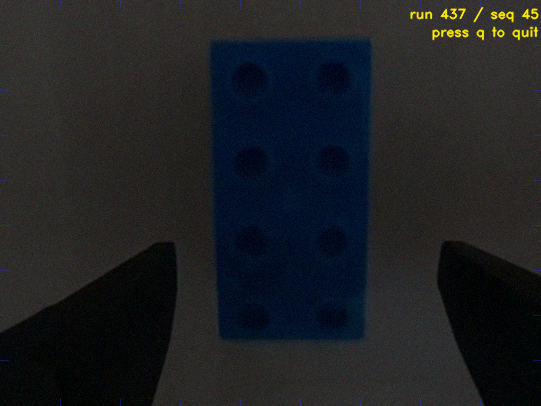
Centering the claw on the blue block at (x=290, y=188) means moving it 4 mm left and 15 mm up.
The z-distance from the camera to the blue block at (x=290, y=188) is 107 mm.
